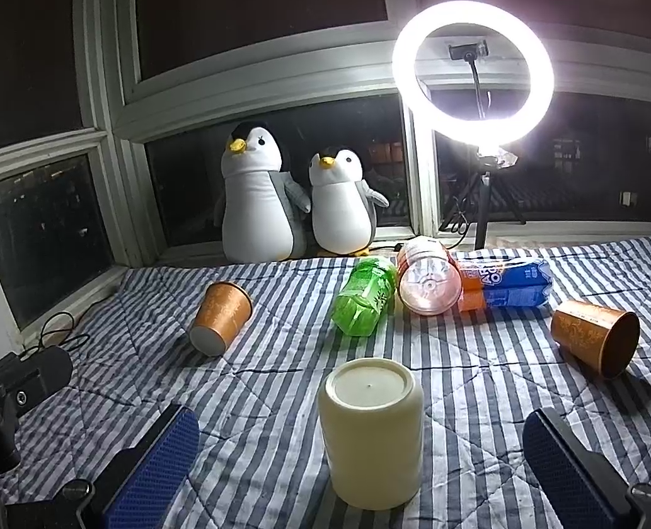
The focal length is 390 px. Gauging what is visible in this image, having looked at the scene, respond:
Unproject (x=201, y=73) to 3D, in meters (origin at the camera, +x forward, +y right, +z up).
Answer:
(0.770, -0.284, 0.430)

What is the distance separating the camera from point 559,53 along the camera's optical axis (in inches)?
22.99

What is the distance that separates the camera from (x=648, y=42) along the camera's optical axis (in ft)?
1.72

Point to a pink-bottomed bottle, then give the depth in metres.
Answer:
[428,284], 0.496 metres

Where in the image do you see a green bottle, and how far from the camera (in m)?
[365, 295], 0.470 m

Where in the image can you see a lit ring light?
(474, 70)

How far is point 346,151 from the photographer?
736mm

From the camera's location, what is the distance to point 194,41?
0.76 meters

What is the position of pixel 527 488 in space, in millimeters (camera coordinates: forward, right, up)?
(234, 153, -172)

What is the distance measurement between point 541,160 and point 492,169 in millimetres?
168

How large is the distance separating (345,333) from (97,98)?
864 mm

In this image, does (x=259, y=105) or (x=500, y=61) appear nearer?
(x=500, y=61)

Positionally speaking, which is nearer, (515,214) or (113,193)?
(515,214)

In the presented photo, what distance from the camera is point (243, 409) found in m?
0.39

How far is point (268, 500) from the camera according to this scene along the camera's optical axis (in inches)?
10.66

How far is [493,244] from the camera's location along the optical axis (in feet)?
2.46

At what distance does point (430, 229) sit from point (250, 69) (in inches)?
20.36

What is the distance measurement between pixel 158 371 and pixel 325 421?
32.4cm

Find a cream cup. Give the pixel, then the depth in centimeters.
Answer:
(372,436), 22.8 centimeters

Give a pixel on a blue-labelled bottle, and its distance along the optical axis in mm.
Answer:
(509, 284), 460 mm

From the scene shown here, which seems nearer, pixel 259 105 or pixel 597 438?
pixel 597 438

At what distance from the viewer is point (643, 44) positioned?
530mm
